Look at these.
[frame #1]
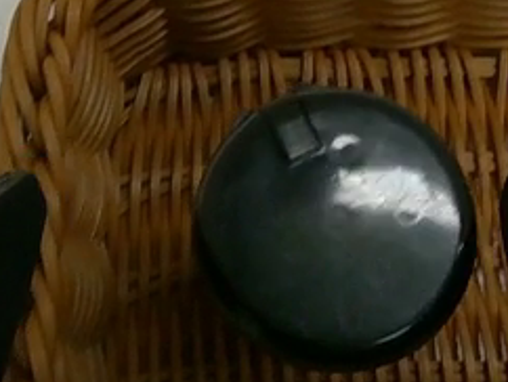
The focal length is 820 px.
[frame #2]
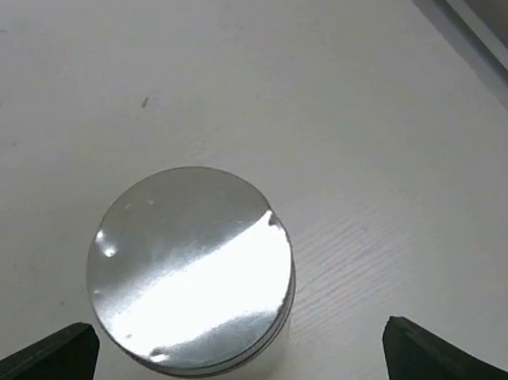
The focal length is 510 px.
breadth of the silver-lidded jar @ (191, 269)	56 mm.
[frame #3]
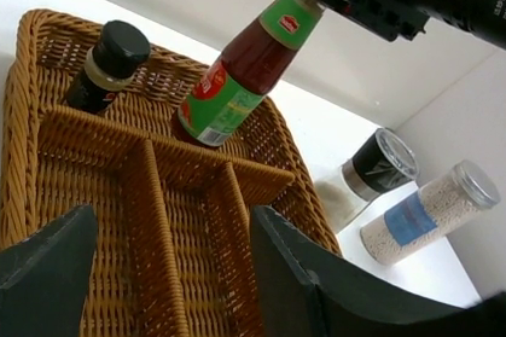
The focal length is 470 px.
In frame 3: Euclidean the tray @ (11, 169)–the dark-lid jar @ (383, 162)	342 mm.
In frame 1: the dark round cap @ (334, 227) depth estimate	116 mm.
